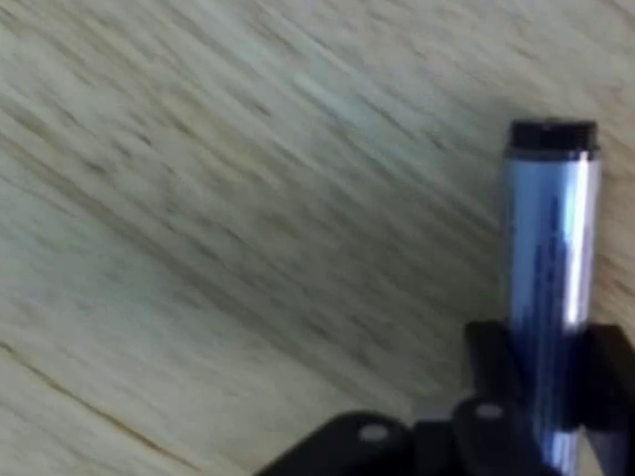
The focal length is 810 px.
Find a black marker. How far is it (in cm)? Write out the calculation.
Location: (551, 225)
Edges: (507, 297), (590, 301)
Size in the image = √((590 − 507)² + (301 − 297)²) = 83 px
Actual size ≈ 1.6 cm
Distance from the camera = focal length × actual size ÷ size in the image = 810 × 1.6 ÷ 83 = 15.6 cm
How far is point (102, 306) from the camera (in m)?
0.18
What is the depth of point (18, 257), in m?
0.18
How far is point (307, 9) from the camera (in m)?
0.16
